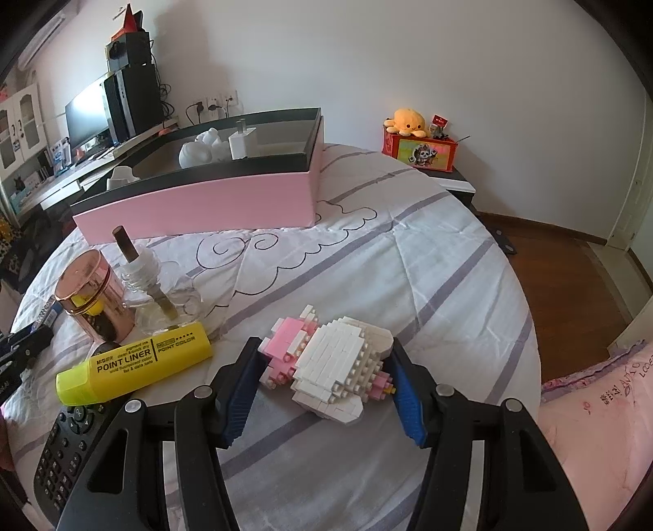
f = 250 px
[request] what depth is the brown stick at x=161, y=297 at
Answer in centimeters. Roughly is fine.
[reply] Approximately 12 cm.
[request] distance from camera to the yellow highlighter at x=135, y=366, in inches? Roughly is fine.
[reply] I'd estimate 4 in.
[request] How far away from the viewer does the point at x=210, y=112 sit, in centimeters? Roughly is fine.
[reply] 99 cm.
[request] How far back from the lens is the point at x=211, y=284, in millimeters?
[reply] 153 mm or so.
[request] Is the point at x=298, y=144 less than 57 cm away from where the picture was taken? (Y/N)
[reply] Y
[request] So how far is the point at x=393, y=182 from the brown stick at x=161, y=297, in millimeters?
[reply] Straight line: 228 mm.
